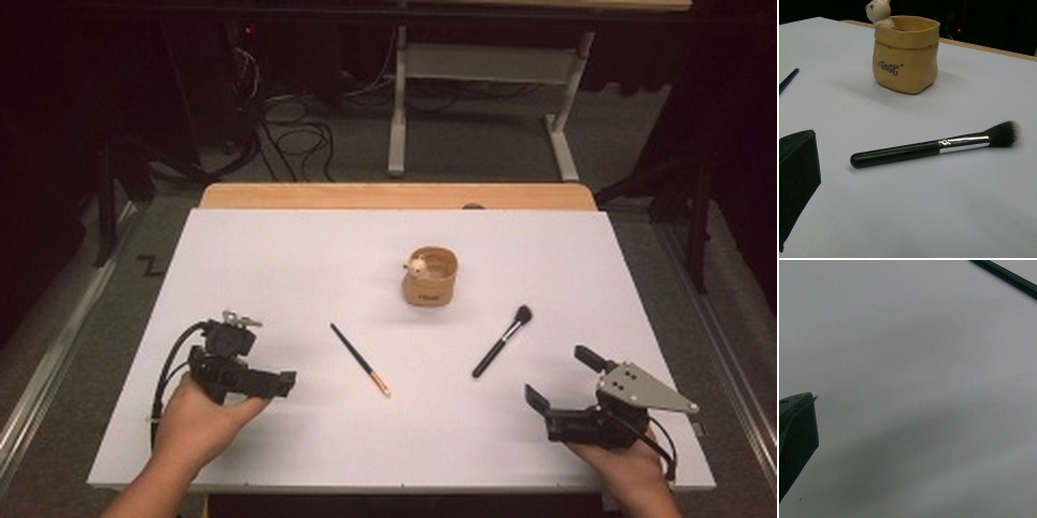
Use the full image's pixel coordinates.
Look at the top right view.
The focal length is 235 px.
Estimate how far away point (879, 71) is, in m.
0.294
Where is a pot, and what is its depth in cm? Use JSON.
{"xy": [905, 45], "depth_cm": 25.6}
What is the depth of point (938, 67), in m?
0.368
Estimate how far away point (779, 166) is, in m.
0.064
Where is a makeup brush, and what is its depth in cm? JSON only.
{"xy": [937, 145], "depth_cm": 19.9}
